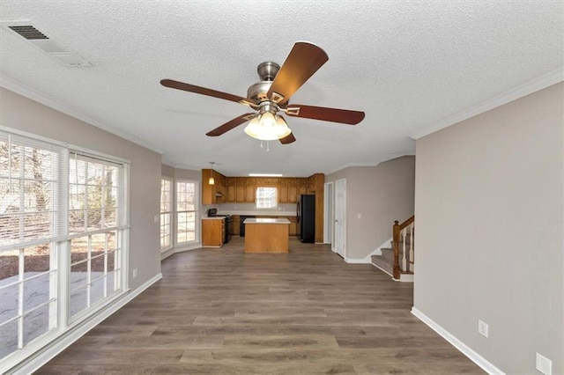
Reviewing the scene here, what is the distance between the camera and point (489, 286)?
204 centimetres

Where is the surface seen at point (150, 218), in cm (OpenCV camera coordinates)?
(-222, 53, 394)

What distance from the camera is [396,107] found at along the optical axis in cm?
215

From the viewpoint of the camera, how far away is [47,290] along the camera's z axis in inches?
90.8

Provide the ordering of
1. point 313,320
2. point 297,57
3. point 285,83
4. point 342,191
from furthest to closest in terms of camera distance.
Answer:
point 342,191
point 313,320
point 285,83
point 297,57

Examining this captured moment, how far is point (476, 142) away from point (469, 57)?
114cm

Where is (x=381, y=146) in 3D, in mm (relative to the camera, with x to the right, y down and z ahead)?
(1578, -652, 3725)

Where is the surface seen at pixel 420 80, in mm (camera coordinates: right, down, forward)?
(979, -755, 1650)

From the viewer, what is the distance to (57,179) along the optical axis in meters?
2.23

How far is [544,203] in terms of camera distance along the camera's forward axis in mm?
1656

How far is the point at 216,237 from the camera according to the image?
22.5ft

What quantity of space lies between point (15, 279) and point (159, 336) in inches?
52.9

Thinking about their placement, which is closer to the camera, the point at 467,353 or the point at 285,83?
the point at 285,83

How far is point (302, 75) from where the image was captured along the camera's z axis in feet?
3.43

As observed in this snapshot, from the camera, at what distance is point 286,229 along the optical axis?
6.32m

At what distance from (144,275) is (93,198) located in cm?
162

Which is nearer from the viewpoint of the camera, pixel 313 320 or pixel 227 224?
pixel 313 320

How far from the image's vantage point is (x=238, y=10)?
3.42ft

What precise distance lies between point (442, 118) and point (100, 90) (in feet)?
10.3

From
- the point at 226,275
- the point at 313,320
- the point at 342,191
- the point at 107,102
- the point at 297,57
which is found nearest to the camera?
the point at 297,57

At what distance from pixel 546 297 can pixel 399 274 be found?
2776 mm

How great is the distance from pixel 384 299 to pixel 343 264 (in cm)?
182

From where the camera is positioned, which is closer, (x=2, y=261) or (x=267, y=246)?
(x=2, y=261)
